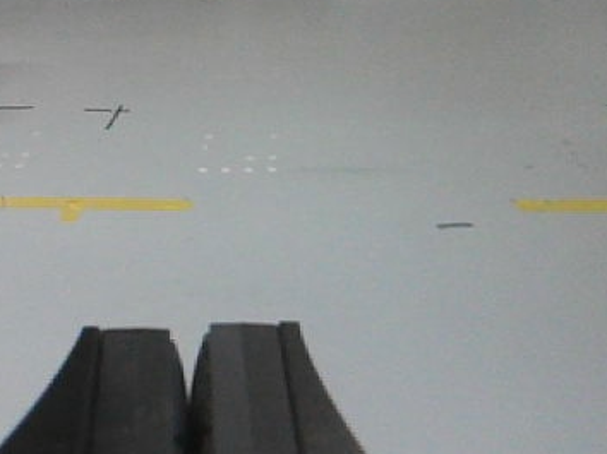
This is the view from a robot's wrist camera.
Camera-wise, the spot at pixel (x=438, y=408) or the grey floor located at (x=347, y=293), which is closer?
spot at pixel (x=438, y=408)
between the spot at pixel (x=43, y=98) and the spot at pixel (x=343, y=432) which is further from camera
spot at pixel (x=43, y=98)
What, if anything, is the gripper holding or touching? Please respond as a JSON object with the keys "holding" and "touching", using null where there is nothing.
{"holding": null, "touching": null}
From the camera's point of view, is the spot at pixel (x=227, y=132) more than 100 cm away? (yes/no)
Yes
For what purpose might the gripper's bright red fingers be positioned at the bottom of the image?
The fingers are dark grey or black, not red.
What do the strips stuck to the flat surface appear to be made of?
The strips appear to be made of adhesive tape.
